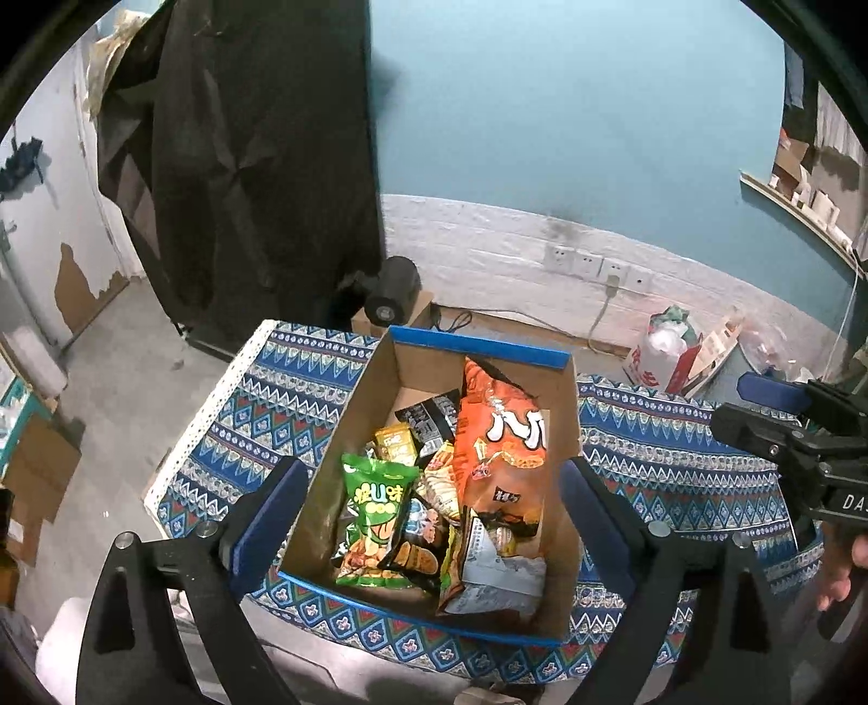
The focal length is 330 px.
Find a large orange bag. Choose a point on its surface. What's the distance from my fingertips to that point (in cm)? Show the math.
Where the fingertips would meet: pixel (431, 452), depth ≈ 13.1 cm
Large orange bag: pixel (498, 459), depth ≈ 27.2 cm
Forward = object depth - fingertip depth = 27.2 - 13.1 = 14.1 cm
Right of the fingertips ≈ 5.7 cm
Down from the fingertips ≈ 4.4 cm
Straight-line distance = √(forward² + right² + down²) = √(14.1² + 5.7² + 4.4²) = 15.8 cm
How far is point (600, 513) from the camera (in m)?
0.080
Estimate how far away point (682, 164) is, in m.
0.541
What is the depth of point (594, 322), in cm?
98.9
